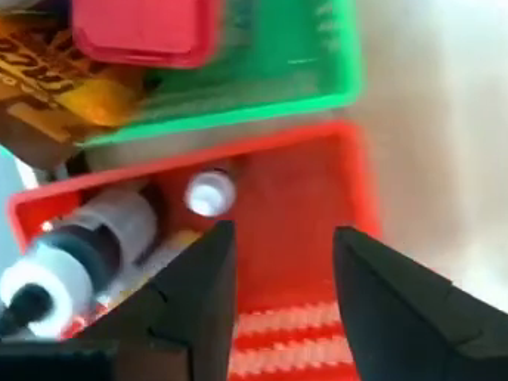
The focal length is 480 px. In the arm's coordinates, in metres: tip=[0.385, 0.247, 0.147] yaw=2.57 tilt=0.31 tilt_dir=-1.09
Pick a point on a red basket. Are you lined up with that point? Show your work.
Red basket: at (301, 176)
Going straight down, the gripper lands at: (335, 148)
Gap right in the picture: about -0.016 m
Gap up in the picture: about -0.014 m
Picture right, in the arm's axes = (cos(yaw), sin(yaw)) = (cos(2.57), sin(2.57)) = (-0.841, 0.541)
Picture up, in the arm's axes = (-sin(yaw), cos(yaw)) = (-0.541, -0.841)
Move = gap right * picture right + gap up * picture up = -0.016 * (-0.841, 0.541) + (-0.014) * (-0.541, -0.841) = (0.021, 0.003) m
New position = tip + move = (0.385, 0.247) + (0.021, 0.003) = (0.406, 0.250) m
Length of the move = sqrt(0.021^2 + 0.003^2) = 0.021 m
Lined up (within 0.02 m)? 0.021 >= 0.02, so no
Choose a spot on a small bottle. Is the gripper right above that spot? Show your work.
Small bottle: at (98, 241)
Going straight down, the gripper lands at: (335, 148)
Gap right in the picture: about -0.087 m
Gap up in the picture: about -0.029 m
Picture right, in the arm's axes = (cos(yaw), sin(yaw)) = (cos(2.57), sin(2.57)) = (-0.841, 0.541)
Picture up, in the arm's axes = (-sin(yaw), cos(yaw)) = (-0.541, -0.841)
Move = gap right * picture right + gap up * picture up = -0.087 * (-0.841, 0.541) + (-0.029) * (-0.541, -0.841) = (0.089, -0.023) m
New position = tip + move = (0.385, 0.247) + (0.089, -0.023) = (0.474, 0.224) m
Length of the move = sqrt(0.089^2 + (-0.023)^2) = 0.092 m
Lined up (within 0.02 m)? 0.092 >= 0.02, so no
